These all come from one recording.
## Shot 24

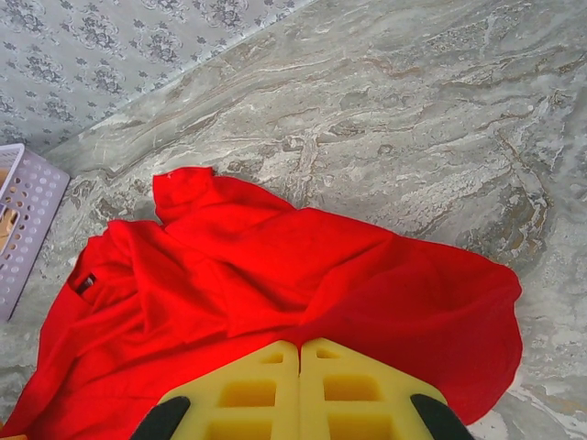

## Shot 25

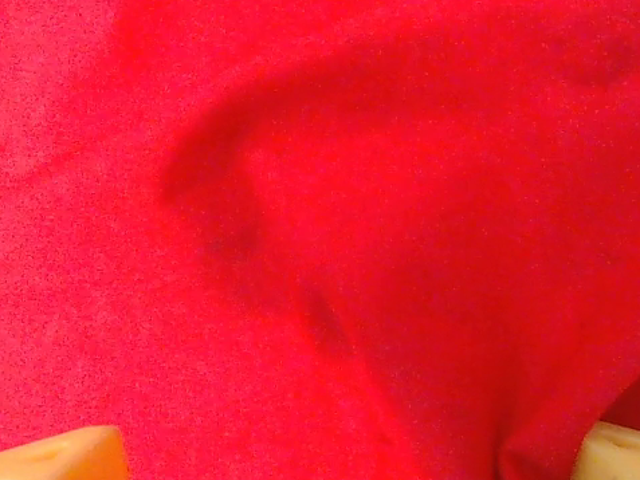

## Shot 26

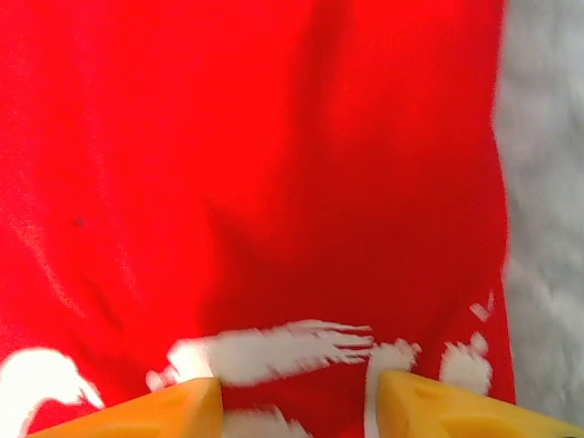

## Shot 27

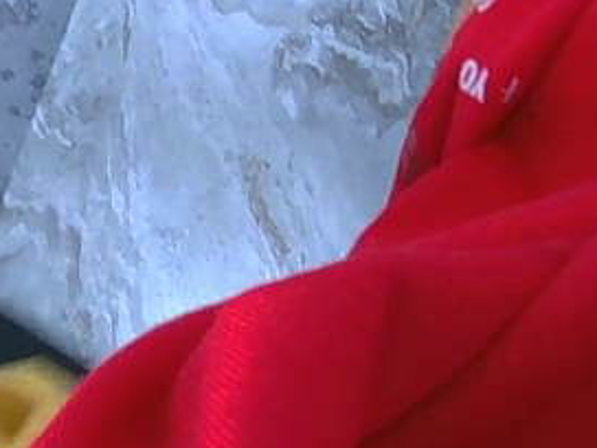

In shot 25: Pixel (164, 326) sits 4.9 inches from the camera.
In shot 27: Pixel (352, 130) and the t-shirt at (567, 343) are 10.3 inches apart.
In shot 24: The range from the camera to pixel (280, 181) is 15.2 inches.
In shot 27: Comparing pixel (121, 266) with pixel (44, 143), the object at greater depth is pixel (44, 143).
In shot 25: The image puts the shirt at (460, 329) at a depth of 3.8 inches.
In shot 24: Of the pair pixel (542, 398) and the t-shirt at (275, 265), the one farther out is the t-shirt at (275, 265).
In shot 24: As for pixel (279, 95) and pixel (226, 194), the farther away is pixel (279, 95).
